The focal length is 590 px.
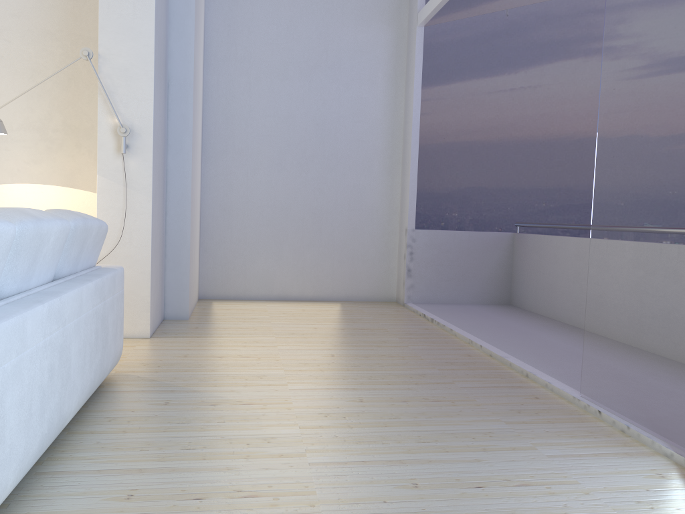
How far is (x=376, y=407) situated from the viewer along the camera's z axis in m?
2.74

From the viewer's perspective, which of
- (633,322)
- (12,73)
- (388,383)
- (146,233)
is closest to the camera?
(633,322)

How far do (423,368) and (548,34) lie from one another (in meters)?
6.60

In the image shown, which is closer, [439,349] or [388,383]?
[388,383]

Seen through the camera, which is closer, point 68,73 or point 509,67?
point 68,73

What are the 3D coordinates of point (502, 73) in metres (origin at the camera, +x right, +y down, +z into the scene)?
(2.37, -2.71, 8.79)

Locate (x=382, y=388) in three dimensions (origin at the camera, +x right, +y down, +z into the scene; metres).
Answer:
(0.21, 0.67, 3.04)

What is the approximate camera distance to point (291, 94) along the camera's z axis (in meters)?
5.93

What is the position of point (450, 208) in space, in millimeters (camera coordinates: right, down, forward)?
(1716, -770, 9423)

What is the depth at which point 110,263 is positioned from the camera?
13.0 ft

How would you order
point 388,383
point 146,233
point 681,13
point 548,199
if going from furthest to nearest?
1. point 548,199
2. point 146,233
3. point 388,383
4. point 681,13

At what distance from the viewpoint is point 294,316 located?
16.7 ft

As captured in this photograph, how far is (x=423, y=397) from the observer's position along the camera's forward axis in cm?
292

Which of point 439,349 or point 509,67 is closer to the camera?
point 439,349

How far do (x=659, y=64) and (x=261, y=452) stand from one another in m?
2.19

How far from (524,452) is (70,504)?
62.3 inches

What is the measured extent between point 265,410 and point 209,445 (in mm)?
447

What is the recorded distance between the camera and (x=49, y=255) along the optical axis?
2.16 meters

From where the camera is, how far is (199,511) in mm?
1723

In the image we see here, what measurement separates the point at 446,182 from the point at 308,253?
13.4 ft

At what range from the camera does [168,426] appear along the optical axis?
7.85 ft

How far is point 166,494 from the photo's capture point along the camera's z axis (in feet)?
5.96

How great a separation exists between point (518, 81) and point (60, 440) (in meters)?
8.05
